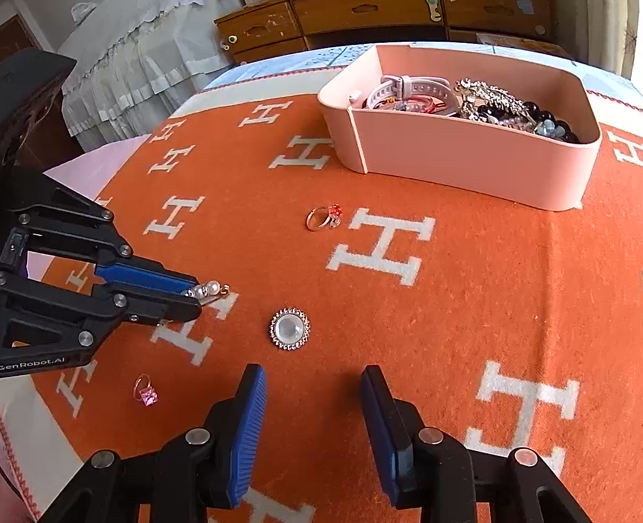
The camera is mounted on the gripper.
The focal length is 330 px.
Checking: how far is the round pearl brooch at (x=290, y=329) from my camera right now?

Maybe 5.8in.

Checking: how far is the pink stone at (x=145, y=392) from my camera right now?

Maybe 5.6in.

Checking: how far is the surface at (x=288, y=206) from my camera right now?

Maybe 8.1in.

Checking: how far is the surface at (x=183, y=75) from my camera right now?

Maybe 44.7in.

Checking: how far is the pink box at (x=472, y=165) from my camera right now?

Maybe 6.2in.

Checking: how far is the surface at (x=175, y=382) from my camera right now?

Maybe 5.9in.

